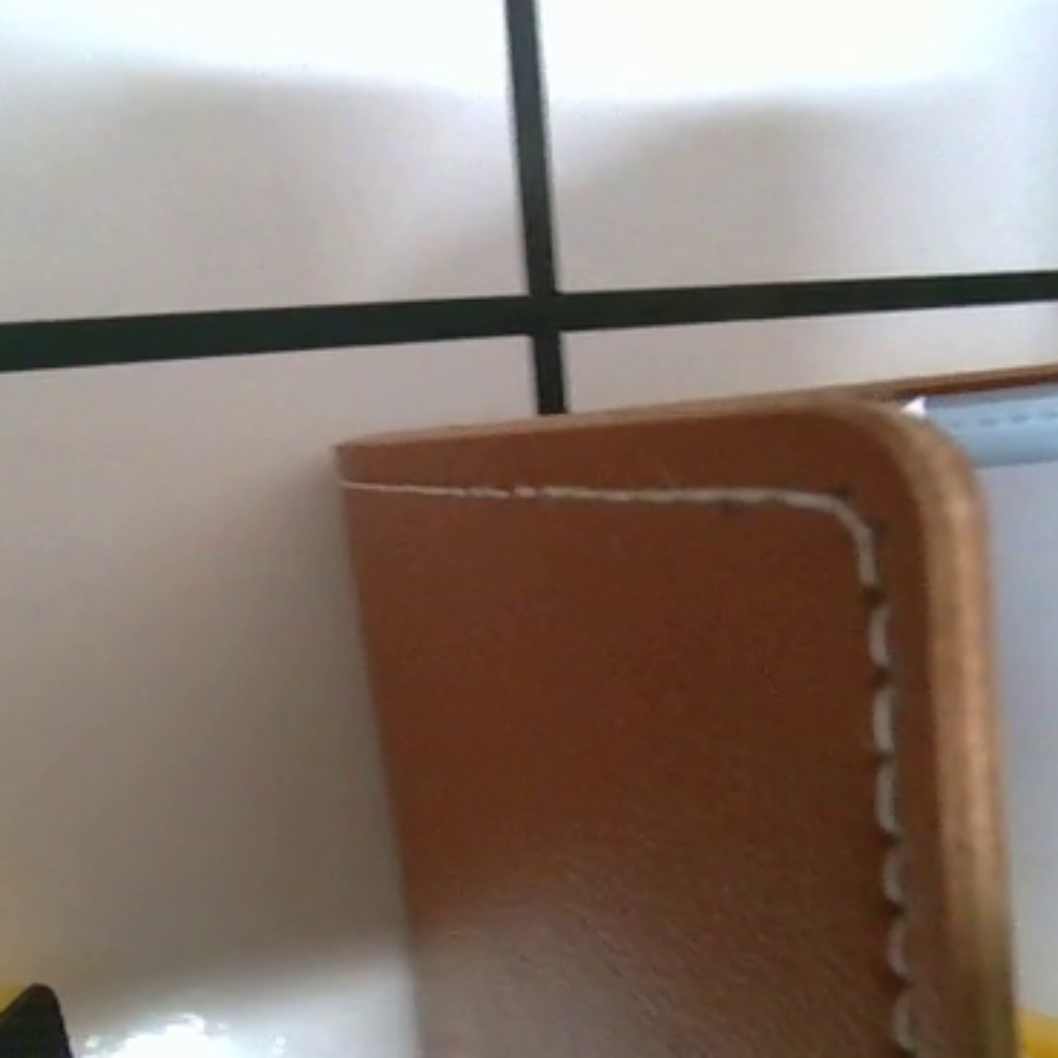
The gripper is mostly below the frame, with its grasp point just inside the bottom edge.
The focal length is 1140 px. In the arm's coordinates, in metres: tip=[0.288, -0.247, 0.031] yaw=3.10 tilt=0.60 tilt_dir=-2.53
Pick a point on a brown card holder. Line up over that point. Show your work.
Brown card holder: at (679, 642)
Where the gripper would land: (471, 1041)
Offset right in the image: about -0.003 m
Offset up in the image: about 0.037 m
Image right, in the arm's axes = (cos(yaw), sin(yaw)) = (cos(3.10), sin(3.10)) = (-0.999, 0.042)
Image up, in the arm's axes = (-sin(yaw), cos(yaw)) = (-0.042, -0.999)
Move = offset right * image right + offset up * image up = -0.003 * (-0.999, 0.042) + 0.037 * (-0.042, -0.999) = (0.001, -0.037) m
Goal = tip + move = (0.288, -0.247) + (0.001, -0.037) = (0.289, -0.284) m
Length of the move = sqrt(0.001^2 + (-0.037)^2) = 0.037 m
Already lined up (within 0.02 m)? 0.037 >= 0.02, so no
